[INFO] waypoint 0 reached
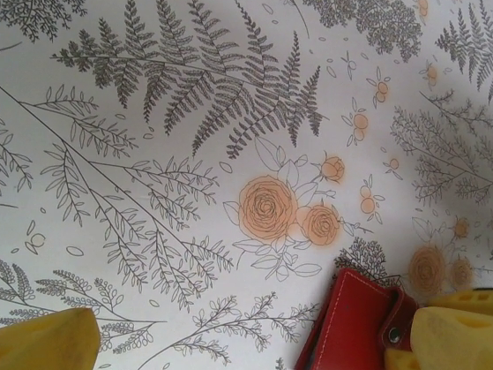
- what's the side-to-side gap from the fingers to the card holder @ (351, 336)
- 0.054 m right, roughly.
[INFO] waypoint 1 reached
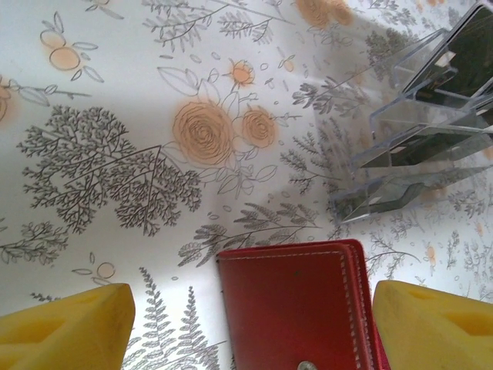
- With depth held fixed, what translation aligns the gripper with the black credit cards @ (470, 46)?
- Just 0.125 m right and 0.069 m up.
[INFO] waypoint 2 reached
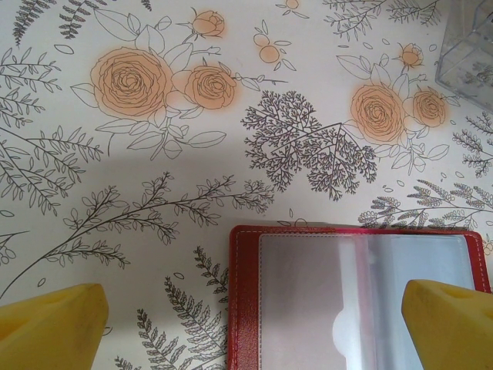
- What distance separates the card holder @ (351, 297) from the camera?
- 0.159 m or so.
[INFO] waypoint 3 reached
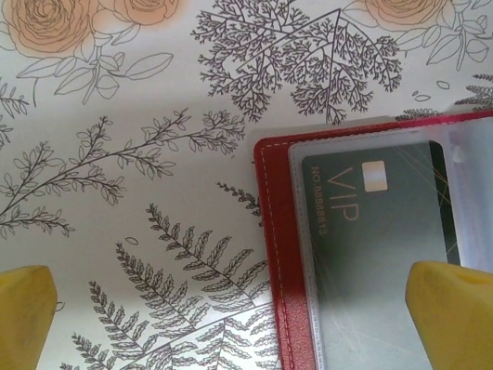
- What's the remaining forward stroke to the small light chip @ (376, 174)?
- That'd be 0.047 m.
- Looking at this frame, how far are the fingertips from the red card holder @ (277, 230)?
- The red card holder @ (277, 230) is 0.045 m away.
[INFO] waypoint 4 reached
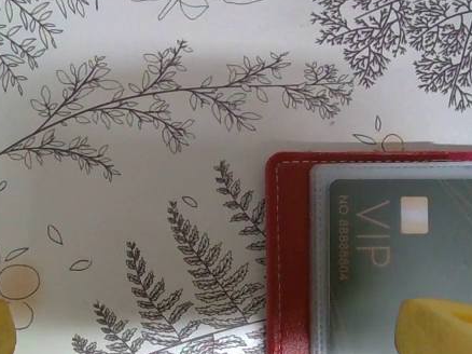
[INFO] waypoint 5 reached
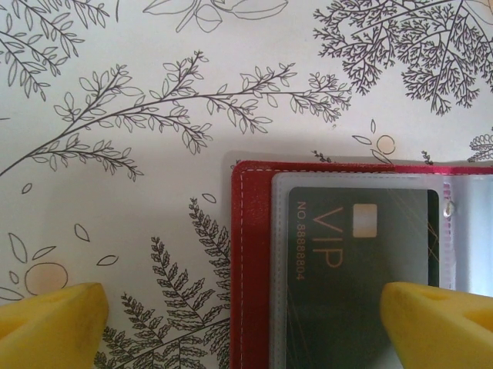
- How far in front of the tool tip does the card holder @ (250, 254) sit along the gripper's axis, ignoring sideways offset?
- 0.008 m.
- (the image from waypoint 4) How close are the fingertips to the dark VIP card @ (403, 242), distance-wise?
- roughly 0.064 m
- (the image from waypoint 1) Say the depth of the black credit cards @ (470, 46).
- 0.170 m or so.
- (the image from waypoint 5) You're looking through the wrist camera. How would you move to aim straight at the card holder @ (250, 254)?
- You'd go 0.001 m left and 0.009 m up.
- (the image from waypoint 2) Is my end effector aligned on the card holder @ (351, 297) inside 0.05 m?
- no
